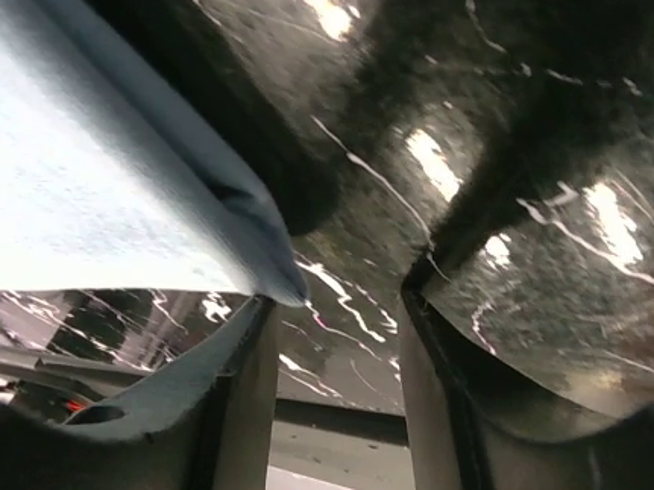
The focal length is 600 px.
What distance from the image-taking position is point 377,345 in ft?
0.604

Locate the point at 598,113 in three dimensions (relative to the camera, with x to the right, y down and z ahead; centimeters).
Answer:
(3.8, -1.8, 8.0)

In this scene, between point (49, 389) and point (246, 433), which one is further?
point (49, 389)

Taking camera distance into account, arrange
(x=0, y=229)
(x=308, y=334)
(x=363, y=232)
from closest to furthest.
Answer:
(x=363, y=232)
(x=0, y=229)
(x=308, y=334)

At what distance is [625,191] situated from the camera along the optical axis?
0.298 feet

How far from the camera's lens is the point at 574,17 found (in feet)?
0.230

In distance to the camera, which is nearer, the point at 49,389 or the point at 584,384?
the point at 584,384

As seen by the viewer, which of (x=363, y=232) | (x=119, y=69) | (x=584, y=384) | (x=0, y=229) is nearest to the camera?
(x=119, y=69)

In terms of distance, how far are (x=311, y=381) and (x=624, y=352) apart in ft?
0.455

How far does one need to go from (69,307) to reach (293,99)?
235 millimetres

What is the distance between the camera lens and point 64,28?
3.71 inches

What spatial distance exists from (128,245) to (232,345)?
57 mm

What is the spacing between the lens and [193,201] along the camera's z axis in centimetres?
11.6

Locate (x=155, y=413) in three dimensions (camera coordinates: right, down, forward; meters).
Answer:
(-0.021, 0.021, 0.076)

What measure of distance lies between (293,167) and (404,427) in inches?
7.08

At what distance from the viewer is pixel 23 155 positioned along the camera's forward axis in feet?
0.416

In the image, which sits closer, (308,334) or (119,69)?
(119,69)

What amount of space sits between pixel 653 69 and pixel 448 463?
0.188ft

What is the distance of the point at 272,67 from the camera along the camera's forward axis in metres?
0.098

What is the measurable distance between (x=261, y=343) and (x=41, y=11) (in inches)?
2.64

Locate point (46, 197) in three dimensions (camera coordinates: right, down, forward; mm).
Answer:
(-67, -11, 142)

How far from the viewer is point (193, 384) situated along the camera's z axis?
0.088 m

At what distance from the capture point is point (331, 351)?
0.205 m
